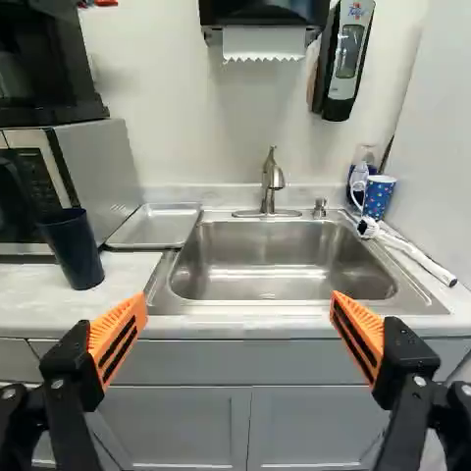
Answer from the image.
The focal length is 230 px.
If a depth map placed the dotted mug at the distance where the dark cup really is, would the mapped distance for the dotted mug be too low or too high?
Too low
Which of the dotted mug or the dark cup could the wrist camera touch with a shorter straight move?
The dark cup
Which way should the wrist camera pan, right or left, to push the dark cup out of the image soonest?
Right
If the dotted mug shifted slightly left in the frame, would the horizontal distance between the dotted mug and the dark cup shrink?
Yes
